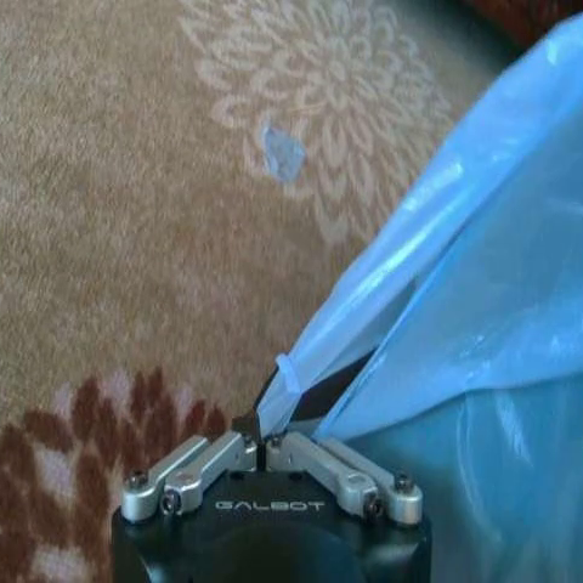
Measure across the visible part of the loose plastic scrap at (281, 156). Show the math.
True size ≈ 4.9 cm
Edge pixels: (261, 146), (301, 166)
Apparent size = √((301 − 261)² + (166 − 146)²) = 45 px
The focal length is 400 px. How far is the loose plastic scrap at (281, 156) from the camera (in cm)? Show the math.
Depth = focal length × true size ÷ apparent size = 400 × 4.9 ÷ 45 = 43.6 cm
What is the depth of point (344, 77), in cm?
54.1
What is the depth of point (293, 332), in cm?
36.2
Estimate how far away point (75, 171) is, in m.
0.33
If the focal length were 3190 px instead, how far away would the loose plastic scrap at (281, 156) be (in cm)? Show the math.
Depth = focal length × true size ÷ apparent size = 3190 × 4.9 ÷ 45 = 347.4 cm
